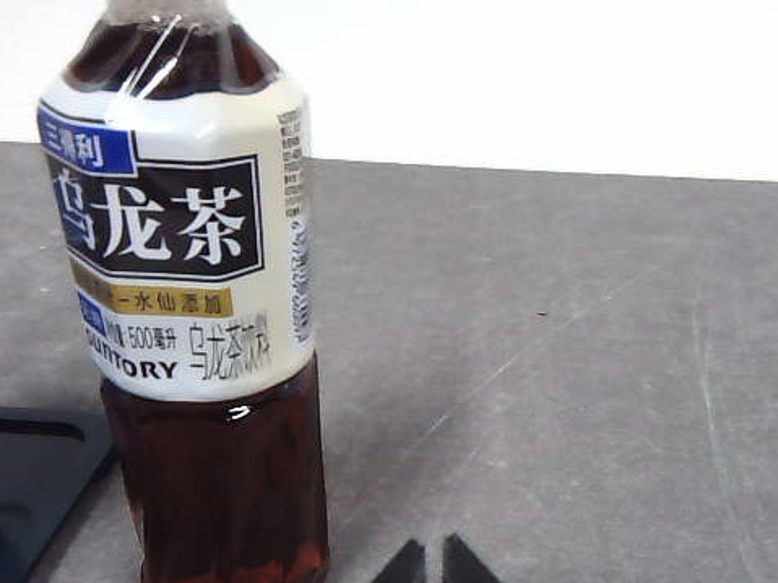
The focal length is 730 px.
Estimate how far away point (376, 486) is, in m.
0.31
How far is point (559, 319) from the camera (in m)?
0.45
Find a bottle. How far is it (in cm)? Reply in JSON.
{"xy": [174, 122], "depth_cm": 15.4}
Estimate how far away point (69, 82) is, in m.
0.16
